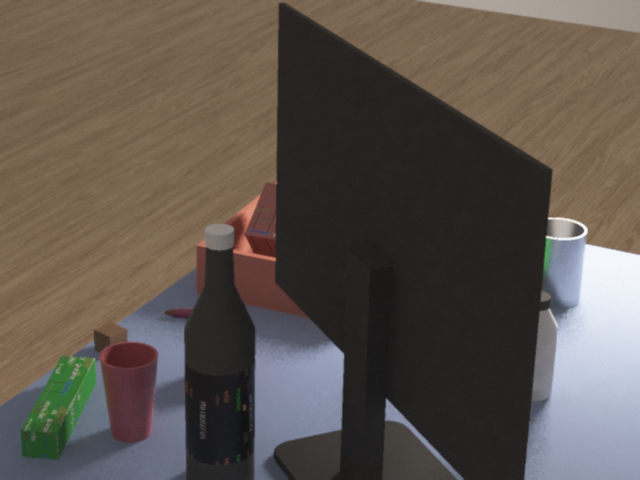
The depth of the cup @ (129, 389) is 5.5 feet.
The bottle @ (219, 371) is at a depth of 5.1 feet.
The distance separating the cube @ (109, 336) and the bottle @ (219, 371) is roughly 1.2 feet.
From the lens, the box @ (58, 408) is about 5.6 feet away.
The distance between the lens and the spot at (466, 285) is 4.5 feet.
